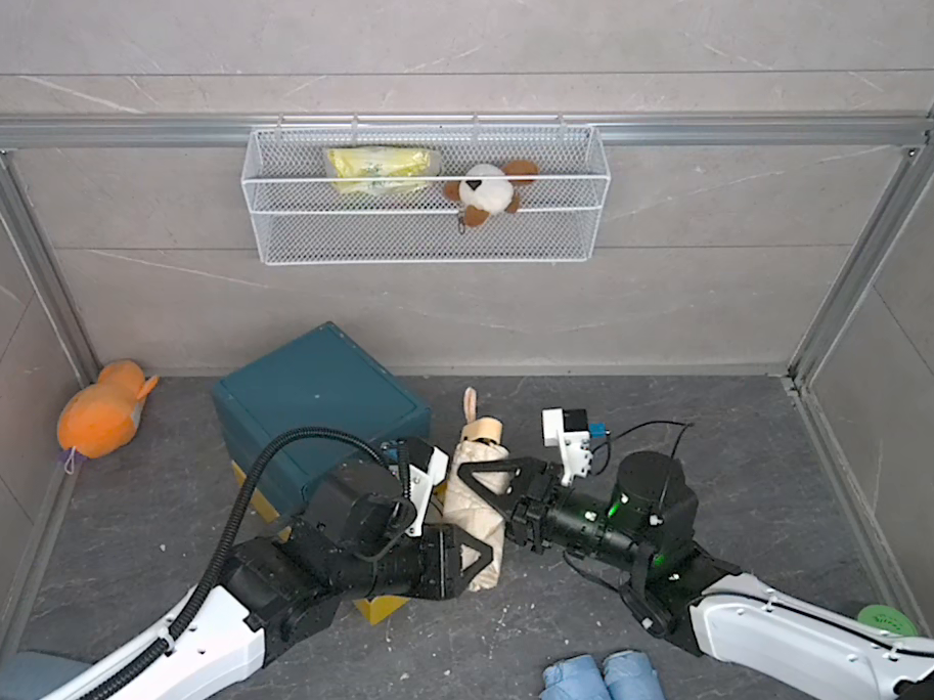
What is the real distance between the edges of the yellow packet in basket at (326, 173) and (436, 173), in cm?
12.7
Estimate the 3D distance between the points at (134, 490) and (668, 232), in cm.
85.5
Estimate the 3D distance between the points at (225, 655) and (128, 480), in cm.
67.2
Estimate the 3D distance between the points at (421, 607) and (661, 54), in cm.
73.4
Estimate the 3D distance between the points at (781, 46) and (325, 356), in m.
0.65
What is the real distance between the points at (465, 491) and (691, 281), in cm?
61.2
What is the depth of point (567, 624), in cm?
95.2
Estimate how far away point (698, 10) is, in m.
0.84
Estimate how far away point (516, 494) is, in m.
0.72
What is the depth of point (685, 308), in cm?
118.5
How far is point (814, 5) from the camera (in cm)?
84.5
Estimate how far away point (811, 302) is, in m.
1.17
